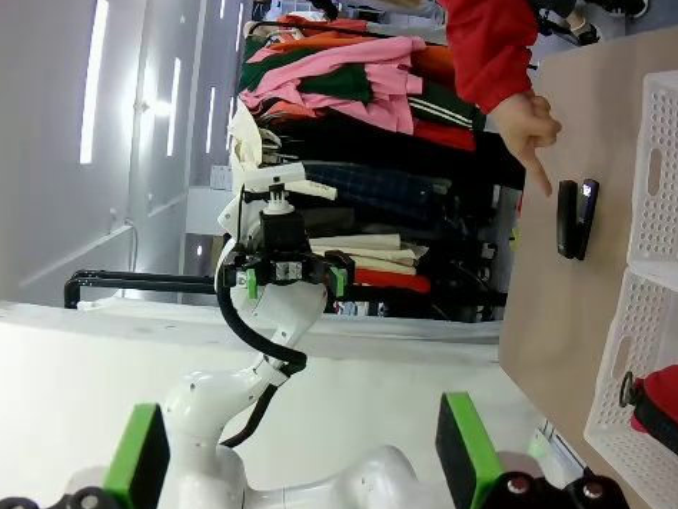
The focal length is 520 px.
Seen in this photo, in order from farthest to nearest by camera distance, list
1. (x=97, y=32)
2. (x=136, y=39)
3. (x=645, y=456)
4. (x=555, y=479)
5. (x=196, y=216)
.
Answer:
(x=196, y=216), (x=136, y=39), (x=97, y=32), (x=555, y=479), (x=645, y=456)

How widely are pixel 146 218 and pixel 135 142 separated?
28.45 inches

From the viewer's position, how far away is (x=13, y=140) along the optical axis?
1803 millimetres

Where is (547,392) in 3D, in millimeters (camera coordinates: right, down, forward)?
(345, 224, 786)

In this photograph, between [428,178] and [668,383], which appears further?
[428,178]

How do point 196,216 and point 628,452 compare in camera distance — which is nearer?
point 628,452

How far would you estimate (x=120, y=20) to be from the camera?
276.1cm

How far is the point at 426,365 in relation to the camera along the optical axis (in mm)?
1877

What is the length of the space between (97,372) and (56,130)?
1316 millimetres

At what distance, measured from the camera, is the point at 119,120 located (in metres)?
3.04

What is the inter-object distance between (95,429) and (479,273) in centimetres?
241.0

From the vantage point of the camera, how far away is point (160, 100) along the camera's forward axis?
3.76m

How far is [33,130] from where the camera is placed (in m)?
1.97

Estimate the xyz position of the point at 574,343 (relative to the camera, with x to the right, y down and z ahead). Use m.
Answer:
(0.360, 0.134, 0.726)

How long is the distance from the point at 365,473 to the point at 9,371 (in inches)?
53.26

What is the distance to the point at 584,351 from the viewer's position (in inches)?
27.55

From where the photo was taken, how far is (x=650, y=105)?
18.95 inches

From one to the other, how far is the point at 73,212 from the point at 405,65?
1882 mm

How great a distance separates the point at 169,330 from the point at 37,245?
0.97 meters

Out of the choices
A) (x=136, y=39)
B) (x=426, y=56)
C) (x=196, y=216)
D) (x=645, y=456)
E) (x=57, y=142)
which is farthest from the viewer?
(x=196, y=216)

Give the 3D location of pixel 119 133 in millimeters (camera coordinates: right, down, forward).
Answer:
(-1401, -786, 3063)

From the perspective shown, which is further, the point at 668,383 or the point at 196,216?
the point at 196,216

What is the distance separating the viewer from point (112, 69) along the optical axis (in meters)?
2.78
